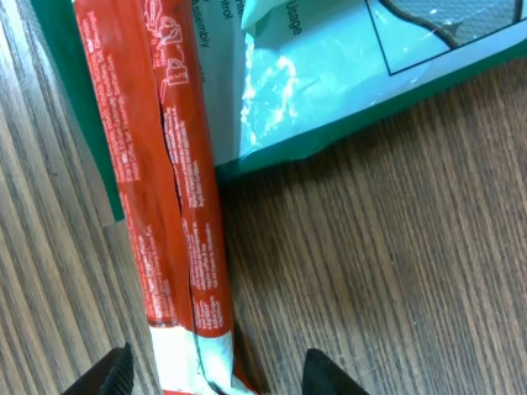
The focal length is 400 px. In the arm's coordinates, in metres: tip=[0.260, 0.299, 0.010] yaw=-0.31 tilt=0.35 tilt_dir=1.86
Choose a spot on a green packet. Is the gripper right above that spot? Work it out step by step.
Green packet: at (335, 62)
Going straight down, the gripper lands at: (223, 349)
Error right in the picture: about 0.025 m
Error up in the picture: about 0.070 m
Picture right, in the arm's axes = (cos(yaw), sin(yaw)) = (cos(-0.31), sin(-0.31)) = (0.952, -0.305)
Picture up, in the arm's axes = (-sin(yaw), cos(yaw)) = (0.305, 0.952)
Move = error right * picture right + error up * picture up = 0.025 * (0.952, -0.305) + 0.070 * (0.305, 0.952) = (0.045, 0.059) m
Target = tip + move = (0.260, 0.299) + (0.045, 0.059) = (0.305, 0.358) m
Length of the move = sqrt(0.045^2 + 0.059^2) = 0.074 m
Lined up (within 0.02 m)? 0.074 >= 0.02, so no
